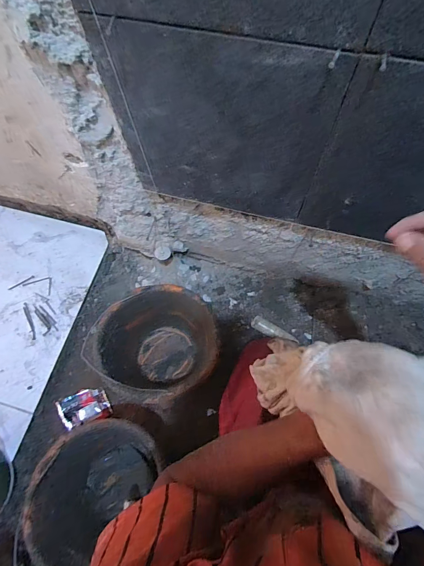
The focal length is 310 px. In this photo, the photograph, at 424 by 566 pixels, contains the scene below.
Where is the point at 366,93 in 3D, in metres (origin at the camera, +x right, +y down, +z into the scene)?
(0.164, -0.201, 0.333)

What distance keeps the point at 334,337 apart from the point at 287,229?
0.348 m

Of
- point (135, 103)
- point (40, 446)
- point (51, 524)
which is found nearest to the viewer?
point (135, 103)

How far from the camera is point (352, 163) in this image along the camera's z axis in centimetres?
43.2

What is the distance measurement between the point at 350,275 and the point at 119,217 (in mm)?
574

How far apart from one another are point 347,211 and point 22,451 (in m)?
0.845

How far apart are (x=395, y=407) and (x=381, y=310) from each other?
664 millimetres

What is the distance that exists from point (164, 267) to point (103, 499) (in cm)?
57.3

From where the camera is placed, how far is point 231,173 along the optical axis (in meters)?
0.517

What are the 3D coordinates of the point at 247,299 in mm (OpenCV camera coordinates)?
(97, 45, 854)

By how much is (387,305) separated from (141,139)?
2.263ft

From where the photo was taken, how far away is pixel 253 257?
31.44 inches

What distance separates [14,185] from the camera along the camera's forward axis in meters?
0.793

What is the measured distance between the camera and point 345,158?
0.430 meters

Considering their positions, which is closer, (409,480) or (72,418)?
(409,480)

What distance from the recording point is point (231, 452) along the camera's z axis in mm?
352

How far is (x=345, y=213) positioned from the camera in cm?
51.2

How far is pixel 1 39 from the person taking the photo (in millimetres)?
406

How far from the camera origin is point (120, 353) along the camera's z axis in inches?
27.66

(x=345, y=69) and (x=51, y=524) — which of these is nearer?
(x=345, y=69)

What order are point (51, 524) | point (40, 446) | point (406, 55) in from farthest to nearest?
point (40, 446) → point (51, 524) → point (406, 55)

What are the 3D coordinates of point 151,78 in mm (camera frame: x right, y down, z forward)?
(-75, -254, 389)

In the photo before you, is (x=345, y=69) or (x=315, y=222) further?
(x=315, y=222)
